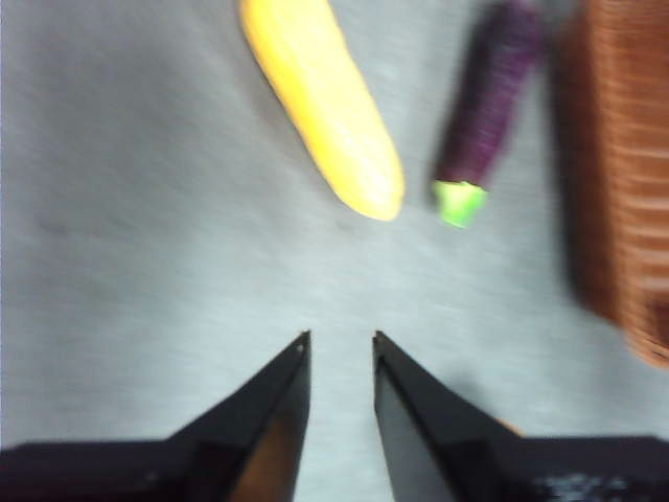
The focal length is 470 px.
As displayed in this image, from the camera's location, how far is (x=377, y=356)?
0.379 ft

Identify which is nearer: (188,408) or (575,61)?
(188,408)

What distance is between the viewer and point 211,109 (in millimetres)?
252

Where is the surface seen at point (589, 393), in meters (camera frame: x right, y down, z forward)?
(0.188, 0.108, 0.364)

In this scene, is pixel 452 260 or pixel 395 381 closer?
pixel 395 381

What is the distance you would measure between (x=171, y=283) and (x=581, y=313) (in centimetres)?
30.1

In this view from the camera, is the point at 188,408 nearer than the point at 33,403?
No

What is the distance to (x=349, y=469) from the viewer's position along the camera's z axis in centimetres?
27.4

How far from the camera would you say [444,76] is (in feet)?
1.071

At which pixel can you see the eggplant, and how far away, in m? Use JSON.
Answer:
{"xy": [489, 104], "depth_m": 0.304}

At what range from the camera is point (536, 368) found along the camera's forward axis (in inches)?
13.49

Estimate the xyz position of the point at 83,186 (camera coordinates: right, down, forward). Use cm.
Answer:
(-12.1, -3.0, 22.3)

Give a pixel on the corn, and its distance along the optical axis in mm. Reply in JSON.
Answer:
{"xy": [324, 104], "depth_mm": 245}

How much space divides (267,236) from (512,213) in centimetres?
18.6

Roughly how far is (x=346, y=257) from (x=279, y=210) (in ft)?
0.161

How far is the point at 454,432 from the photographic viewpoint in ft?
0.260

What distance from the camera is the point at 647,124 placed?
0.388 metres

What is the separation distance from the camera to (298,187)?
10.69 inches

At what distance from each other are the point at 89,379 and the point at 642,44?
0.465 meters
